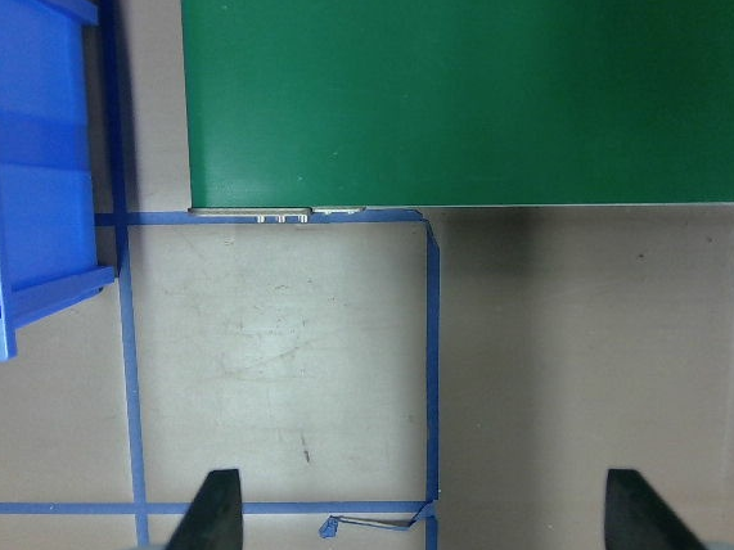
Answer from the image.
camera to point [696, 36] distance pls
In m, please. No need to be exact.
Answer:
around 0.37 metres
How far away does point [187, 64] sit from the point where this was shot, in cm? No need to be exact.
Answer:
around 38 centimetres
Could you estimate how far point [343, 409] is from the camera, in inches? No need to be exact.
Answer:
around 19 inches
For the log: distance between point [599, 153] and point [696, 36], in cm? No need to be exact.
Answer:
around 9 centimetres
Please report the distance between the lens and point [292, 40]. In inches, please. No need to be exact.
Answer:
around 15 inches
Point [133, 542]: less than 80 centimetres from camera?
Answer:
yes
